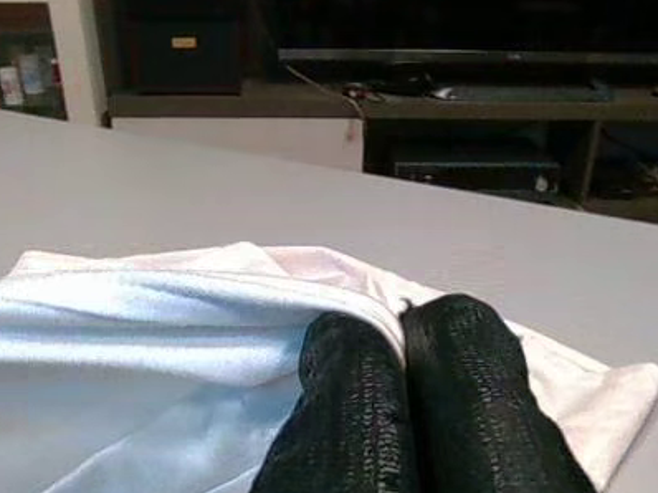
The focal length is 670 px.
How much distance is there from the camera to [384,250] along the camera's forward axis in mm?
523

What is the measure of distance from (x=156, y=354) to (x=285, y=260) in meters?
0.37

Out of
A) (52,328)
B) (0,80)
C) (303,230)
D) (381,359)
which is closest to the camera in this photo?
(381,359)

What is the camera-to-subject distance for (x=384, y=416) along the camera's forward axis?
0.07 m

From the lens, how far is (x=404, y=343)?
0.09 m

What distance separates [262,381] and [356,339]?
0.03 m

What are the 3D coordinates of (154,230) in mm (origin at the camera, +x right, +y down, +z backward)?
(-144, -13, -558)

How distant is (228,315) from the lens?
0.339 feet

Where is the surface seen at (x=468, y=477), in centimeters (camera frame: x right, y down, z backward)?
(1.3, 2.1, -6.0)

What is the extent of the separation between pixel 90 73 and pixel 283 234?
3.189 feet

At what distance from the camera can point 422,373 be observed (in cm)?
8.1

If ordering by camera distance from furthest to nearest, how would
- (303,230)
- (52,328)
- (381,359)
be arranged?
(303,230)
(52,328)
(381,359)

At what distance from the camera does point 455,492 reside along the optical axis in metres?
0.06

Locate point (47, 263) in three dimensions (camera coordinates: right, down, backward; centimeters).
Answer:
(-20.3, 1.3, -48.5)

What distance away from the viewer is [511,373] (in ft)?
0.25

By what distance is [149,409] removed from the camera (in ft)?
0.38

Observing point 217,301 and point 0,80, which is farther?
point 0,80

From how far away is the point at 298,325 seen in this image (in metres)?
0.10

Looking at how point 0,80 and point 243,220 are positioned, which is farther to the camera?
point 0,80

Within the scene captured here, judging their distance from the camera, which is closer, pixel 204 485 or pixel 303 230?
pixel 204 485

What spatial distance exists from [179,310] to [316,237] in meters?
0.45
